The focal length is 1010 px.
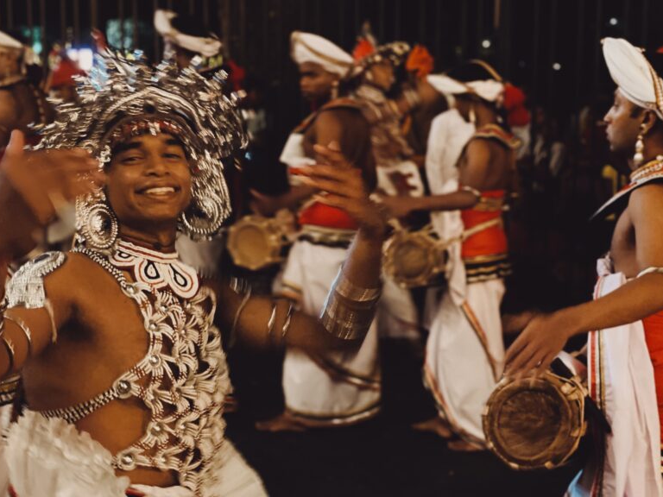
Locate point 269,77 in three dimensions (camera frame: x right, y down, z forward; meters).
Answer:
(-0.55, -1.53, 9.00)

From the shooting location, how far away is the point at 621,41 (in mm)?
3469

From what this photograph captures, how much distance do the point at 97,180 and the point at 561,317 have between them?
4.10 ft

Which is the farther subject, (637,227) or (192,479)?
(637,227)

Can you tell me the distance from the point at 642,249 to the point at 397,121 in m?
4.30

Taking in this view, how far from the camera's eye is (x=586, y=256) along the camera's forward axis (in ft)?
26.2

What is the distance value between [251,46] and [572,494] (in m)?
6.35

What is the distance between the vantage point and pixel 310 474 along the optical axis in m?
5.39

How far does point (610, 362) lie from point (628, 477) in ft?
1.22

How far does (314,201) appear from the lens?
620 cm

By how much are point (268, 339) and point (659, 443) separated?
4.63 ft

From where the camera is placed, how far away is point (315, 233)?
20.5 ft

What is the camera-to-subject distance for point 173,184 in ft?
8.54

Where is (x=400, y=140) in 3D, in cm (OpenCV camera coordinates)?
(49, -78, 721)

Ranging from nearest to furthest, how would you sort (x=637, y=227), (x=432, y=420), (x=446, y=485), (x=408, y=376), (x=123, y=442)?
(x=123, y=442) → (x=637, y=227) → (x=446, y=485) → (x=432, y=420) → (x=408, y=376)

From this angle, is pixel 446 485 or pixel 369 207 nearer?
pixel 369 207

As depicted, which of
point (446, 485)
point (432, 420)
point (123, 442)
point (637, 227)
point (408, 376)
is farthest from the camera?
point (408, 376)

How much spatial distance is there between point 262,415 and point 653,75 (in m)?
3.90

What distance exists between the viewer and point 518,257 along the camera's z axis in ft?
26.9

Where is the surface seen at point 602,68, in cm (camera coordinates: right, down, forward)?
(275, -183, 1016)

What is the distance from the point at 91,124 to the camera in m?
2.58

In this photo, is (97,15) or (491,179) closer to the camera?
(491,179)

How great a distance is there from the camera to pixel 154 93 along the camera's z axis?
2.63 m
